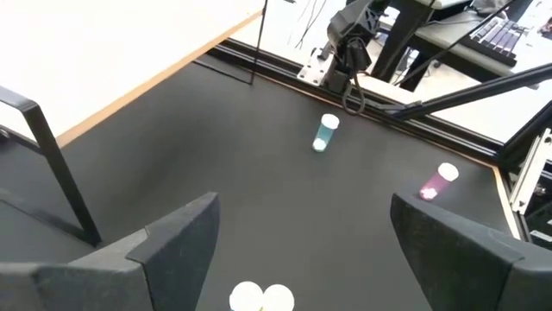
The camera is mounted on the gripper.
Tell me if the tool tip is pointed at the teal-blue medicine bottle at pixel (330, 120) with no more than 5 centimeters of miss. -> No.
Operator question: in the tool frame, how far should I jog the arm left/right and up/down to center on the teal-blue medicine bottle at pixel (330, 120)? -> 7.1 centimeters to the right and 3.9 centimeters down.
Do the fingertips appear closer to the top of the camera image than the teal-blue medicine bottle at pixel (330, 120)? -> No.
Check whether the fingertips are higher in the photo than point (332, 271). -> Yes.
